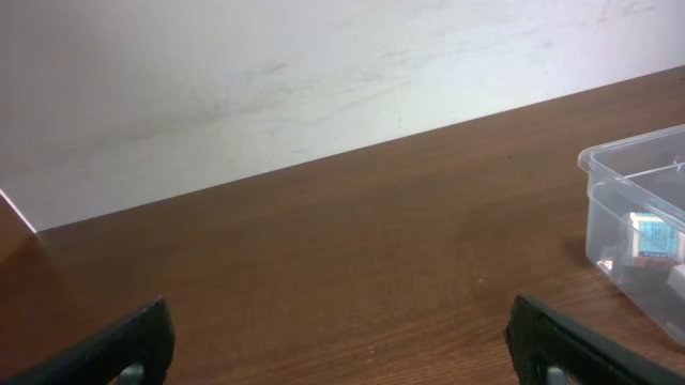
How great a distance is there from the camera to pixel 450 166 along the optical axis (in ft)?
1.650

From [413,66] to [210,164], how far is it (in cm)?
38.8

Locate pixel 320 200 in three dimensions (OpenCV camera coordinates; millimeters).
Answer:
(-33, 10, 501)

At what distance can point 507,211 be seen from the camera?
0.385m

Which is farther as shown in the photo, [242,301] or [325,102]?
[325,102]

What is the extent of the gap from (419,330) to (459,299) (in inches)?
1.84

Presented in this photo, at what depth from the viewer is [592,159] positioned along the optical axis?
0.852ft

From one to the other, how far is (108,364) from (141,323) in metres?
0.012

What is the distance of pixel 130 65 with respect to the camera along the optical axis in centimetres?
52.4

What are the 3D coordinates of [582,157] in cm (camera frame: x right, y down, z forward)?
(18.8, -2.8, 27.0)

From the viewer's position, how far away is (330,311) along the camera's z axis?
319 mm

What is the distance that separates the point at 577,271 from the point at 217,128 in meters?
0.536

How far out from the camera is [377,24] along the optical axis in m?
0.535

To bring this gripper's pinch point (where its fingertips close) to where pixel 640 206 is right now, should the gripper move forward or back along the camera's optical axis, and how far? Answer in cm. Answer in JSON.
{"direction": "forward", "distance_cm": 12.3}

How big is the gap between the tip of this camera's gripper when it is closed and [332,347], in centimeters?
21.2

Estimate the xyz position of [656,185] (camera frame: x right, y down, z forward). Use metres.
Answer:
(0.260, -0.007, 0.285)

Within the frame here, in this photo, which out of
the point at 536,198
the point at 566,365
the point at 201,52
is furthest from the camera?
the point at 201,52

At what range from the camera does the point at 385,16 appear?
532 mm

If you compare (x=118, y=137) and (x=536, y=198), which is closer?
(x=536, y=198)

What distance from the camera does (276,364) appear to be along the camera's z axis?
0.930 ft

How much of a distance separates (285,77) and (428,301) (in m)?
0.415

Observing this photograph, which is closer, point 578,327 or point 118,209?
point 578,327

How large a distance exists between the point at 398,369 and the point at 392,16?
1.607 feet

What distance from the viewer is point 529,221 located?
0.363 metres

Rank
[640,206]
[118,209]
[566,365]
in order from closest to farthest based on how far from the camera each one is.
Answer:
[566,365] → [640,206] → [118,209]

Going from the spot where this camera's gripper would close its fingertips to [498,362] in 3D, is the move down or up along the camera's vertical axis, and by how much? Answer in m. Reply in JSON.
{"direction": "down", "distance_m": 0.086}

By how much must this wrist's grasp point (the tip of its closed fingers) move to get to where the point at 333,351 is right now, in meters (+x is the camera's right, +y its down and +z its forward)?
(-0.007, 0.095, 0.187)
